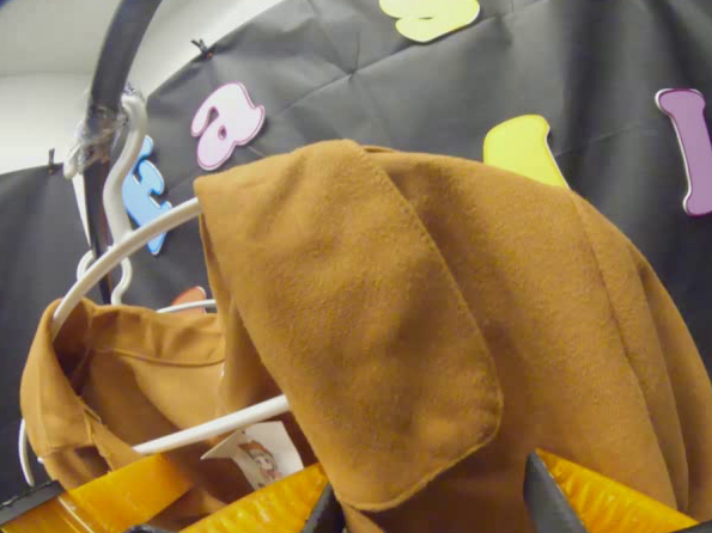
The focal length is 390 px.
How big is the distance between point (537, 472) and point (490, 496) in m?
0.032

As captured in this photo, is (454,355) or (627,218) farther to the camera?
(627,218)

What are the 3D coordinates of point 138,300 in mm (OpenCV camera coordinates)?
(-679, 94, 1043)

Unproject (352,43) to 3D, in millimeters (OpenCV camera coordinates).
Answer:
(-39, -591, 754)

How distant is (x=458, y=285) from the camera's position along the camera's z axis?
0.393 feet

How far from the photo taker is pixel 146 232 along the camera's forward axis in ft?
0.501

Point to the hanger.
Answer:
[141, 240]

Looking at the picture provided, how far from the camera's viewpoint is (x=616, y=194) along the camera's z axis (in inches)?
23.74

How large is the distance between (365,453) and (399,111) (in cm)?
76.8

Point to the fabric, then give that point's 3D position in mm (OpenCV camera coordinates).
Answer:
(440, 348), at (24, 27, 107)

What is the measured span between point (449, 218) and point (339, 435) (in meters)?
0.084

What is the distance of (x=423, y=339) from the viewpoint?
0.107m

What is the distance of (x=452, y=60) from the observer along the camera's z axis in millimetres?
687

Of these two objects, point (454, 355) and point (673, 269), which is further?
point (673, 269)

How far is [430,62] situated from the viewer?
0.703 metres

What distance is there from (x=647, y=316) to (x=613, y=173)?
26.25 inches

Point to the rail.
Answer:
(129,13)

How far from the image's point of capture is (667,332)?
0.111 m

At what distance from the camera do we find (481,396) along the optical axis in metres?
0.107

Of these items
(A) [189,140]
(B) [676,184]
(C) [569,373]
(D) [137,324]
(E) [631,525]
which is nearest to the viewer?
(E) [631,525]
